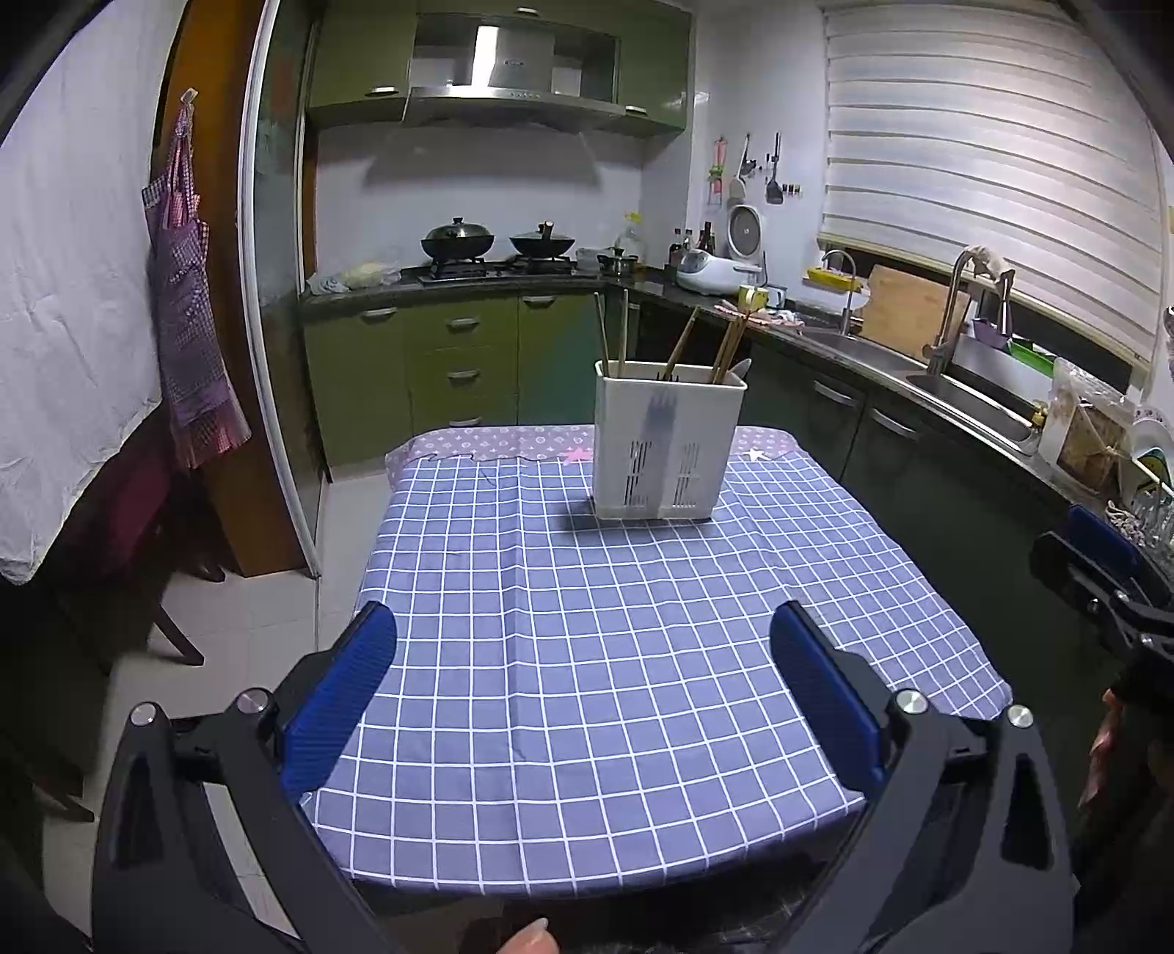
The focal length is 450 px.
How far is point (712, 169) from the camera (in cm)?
174.0
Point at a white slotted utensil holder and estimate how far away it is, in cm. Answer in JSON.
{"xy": [667, 439], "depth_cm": 43.4}
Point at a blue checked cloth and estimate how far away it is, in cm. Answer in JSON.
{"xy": [624, 660], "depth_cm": 32.9}
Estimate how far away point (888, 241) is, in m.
1.164
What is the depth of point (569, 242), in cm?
184.7
